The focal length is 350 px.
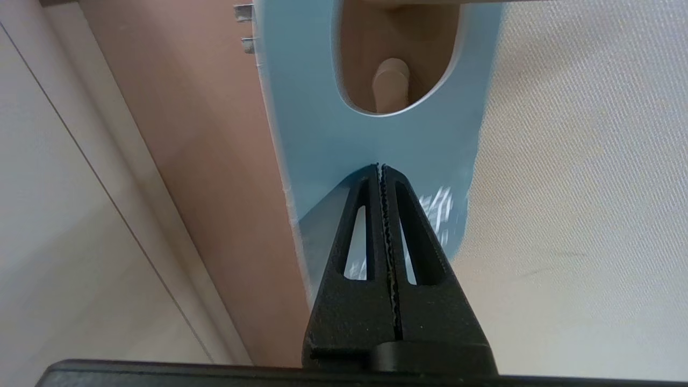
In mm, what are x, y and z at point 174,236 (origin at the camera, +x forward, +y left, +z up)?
(557, 274, -68)

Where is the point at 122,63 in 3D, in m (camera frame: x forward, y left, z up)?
(0.408, 0.263, 0.157)

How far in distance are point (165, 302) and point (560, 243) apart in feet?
1.75

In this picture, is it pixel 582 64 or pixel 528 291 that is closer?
pixel 582 64

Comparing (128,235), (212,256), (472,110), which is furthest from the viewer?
(212,256)

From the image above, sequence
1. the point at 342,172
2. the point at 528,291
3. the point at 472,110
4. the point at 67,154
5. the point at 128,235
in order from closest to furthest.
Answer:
the point at 342,172, the point at 472,110, the point at 528,291, the point at 67,154, the point at 128,235

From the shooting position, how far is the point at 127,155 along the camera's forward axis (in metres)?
0.45

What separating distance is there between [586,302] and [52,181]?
1.607 feet

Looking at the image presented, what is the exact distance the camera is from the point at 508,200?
0.649ft

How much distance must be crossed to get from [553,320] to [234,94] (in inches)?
14.55

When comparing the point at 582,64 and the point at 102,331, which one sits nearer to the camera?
the point at 582,64

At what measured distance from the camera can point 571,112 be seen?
0.16 m

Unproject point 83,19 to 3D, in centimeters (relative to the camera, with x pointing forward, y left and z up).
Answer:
(38.1, 29.0, 19.6)

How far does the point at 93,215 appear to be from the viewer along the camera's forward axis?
0.40 meters

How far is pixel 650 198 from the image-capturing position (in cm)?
17.0

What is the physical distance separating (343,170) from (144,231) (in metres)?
0.44

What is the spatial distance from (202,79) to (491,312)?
0.37 metres

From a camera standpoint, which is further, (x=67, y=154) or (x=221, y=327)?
(x=221, y=327)

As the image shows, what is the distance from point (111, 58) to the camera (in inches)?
16.08

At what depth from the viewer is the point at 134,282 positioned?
46.9 cm

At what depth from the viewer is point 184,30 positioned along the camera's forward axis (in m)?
0.35

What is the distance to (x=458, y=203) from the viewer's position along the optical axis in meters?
0.20

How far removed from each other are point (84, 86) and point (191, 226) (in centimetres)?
27.3
